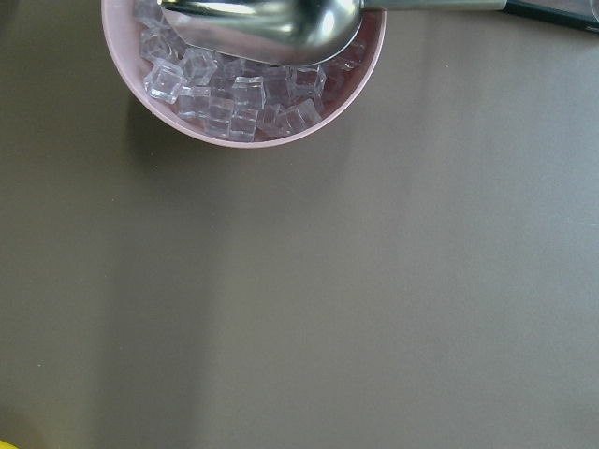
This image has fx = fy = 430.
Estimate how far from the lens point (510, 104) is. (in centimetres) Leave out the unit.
41.2
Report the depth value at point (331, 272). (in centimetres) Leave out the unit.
39.5
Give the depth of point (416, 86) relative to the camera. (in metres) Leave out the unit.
0.407
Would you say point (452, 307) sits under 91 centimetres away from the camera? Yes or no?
yes
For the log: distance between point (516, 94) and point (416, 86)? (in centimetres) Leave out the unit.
9.7
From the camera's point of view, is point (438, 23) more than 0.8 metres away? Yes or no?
no
